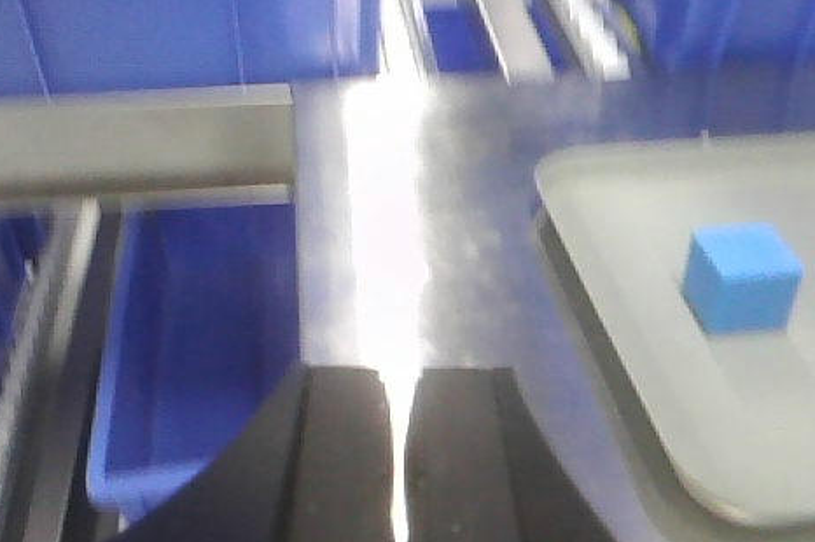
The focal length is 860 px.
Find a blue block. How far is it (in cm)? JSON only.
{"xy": [742, 277], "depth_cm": 36.4}
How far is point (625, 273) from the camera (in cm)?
42.2
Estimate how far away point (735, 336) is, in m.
0.384
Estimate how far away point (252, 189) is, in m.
0.660
